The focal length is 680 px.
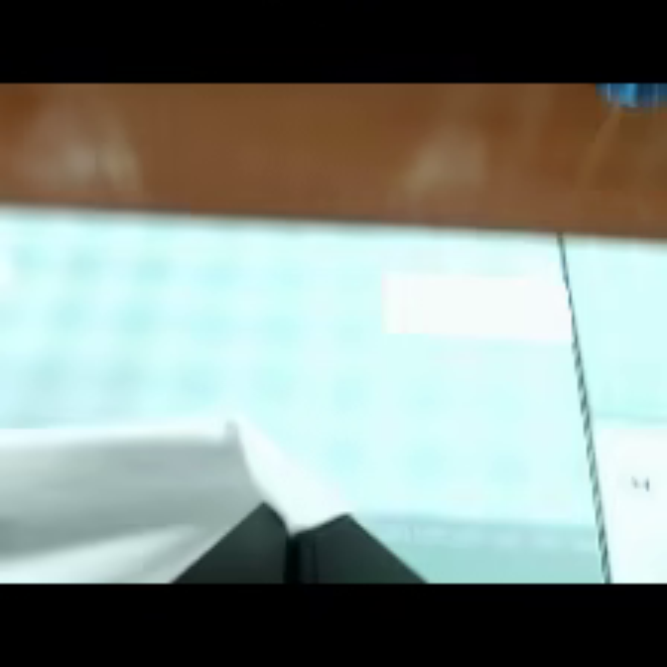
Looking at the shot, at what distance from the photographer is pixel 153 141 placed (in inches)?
31.36

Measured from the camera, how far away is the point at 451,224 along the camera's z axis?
2.759ft

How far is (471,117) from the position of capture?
762mm

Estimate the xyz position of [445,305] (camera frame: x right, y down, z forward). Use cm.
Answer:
(17.7, -7.5, 77.9)

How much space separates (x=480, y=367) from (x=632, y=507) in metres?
0.20

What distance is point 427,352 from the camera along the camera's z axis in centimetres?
74.5

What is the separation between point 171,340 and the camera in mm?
752

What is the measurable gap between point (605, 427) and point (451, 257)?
0.26 meters

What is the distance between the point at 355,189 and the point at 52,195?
37.5 cm

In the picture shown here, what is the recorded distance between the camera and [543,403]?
2.335 ft

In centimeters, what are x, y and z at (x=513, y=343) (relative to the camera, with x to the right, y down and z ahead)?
(24.7, -2.9, 75.2)

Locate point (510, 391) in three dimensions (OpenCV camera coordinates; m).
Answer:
(0.232, 0.022, 0.716)

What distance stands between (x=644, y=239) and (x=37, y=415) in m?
0.73

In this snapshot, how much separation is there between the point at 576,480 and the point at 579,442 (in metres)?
0.04

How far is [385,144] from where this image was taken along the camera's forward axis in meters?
0.79

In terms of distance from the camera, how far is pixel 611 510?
0.66 m

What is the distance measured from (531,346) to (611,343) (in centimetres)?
8.8

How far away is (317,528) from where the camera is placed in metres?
0.16
